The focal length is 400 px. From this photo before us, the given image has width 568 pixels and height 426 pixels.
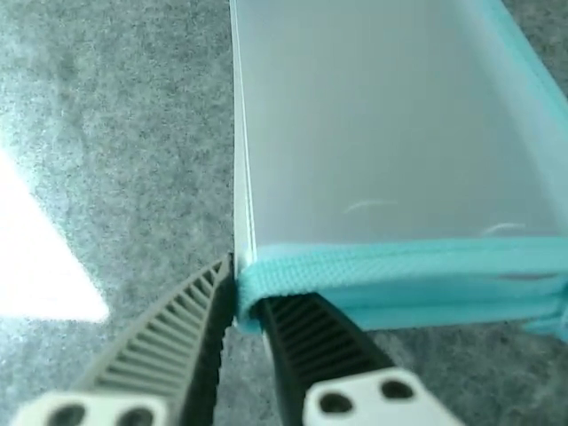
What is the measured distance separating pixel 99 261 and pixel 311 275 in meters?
0.15

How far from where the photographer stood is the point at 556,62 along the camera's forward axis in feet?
0.68

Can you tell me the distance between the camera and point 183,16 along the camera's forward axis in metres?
0.23

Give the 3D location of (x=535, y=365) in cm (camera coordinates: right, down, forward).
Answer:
(11.7, 6.9, 18.6)

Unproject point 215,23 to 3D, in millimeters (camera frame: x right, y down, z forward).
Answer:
(-39, -108, 226)

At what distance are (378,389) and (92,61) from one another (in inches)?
9.12

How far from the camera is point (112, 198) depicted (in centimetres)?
21.6

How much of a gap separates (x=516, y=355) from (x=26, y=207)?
0.851 feet

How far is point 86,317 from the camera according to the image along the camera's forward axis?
0.21 m

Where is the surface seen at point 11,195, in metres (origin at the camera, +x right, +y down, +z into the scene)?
(-0.149, -0.011, 0.219)

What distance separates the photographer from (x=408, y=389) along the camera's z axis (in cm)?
7.5

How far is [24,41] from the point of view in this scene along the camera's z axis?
234 millimetres

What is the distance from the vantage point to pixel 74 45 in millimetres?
231

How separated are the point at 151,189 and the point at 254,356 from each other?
10.2cm

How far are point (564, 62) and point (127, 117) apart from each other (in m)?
0.23

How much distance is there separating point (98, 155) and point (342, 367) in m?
0.19

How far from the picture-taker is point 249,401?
0.19m

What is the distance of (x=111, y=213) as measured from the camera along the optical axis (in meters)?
0.21
